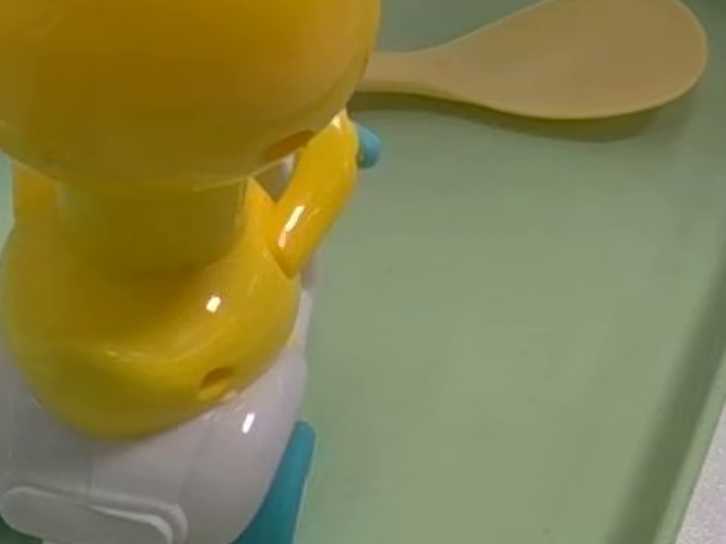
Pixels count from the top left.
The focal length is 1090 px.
Q: Report the depth value at the point @ column 143, row 180.
A: around 0.109 m
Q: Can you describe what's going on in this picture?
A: A shiny plastic object in yellow and white, with some teal-blue parts, fills the left side of the view. Near the top right, a pale yellowish-tan spoon-like utensil lies on a light green surface with a raised edge.
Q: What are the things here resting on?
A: They are on a light green, tray-like surface with a raised edge.
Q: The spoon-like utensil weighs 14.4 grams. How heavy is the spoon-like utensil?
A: 14.4 grams
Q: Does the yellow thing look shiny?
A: Yes, it looks glossy.
